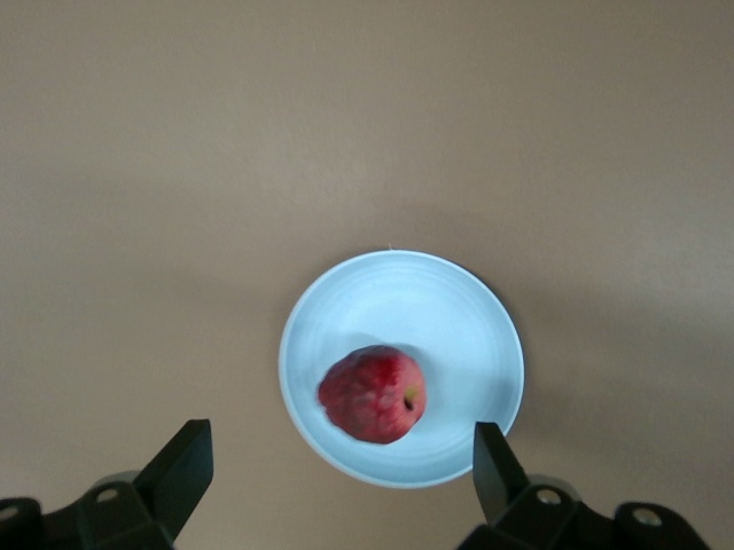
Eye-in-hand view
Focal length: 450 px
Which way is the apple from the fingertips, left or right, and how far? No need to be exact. 12 mm right
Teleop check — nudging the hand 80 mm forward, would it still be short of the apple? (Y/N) Y
